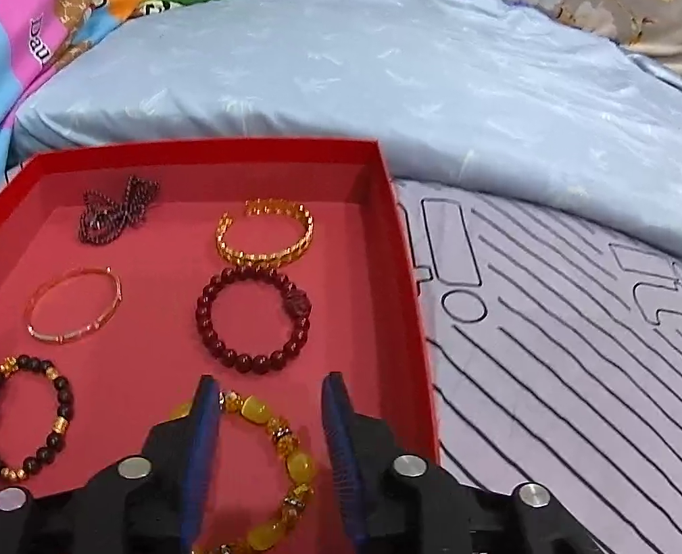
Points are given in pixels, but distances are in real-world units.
Measured point to point, the spot at (167, 517) and the spot at (421, 266) are 19.9 centimeters apart.
The spot at (124, 320) and the spot at (547, 109) sit about 42.1 centimeters from each other.
From the viewpoint, the spot at (510, 116) is farther than the spot at (580, 407) by approximately 16.2 centimeters.
Behind the spot at (44, 392), at a greater camera distance, sits the spot at (547, 109), by 21.2 centimeters.
In this image, the depth of the spot at (124, 320) is roughly 19.6 centimeters.
The real-world distance between the spot at (510, 116) and the spot at (44, 392) is approximately 40.4 centimeters.
The picture puts the spot at (421, 266) at a depth of 23.9 centimeters.
